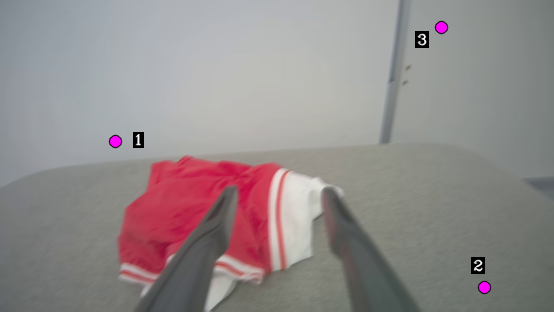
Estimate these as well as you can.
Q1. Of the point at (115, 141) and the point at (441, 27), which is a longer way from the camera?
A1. The point at (115, 141) is the more distant one.

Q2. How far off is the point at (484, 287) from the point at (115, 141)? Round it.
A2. About 0.83 m.

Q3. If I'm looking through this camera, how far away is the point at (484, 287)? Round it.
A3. The point at (484, 287) sits about 0.17 m away.

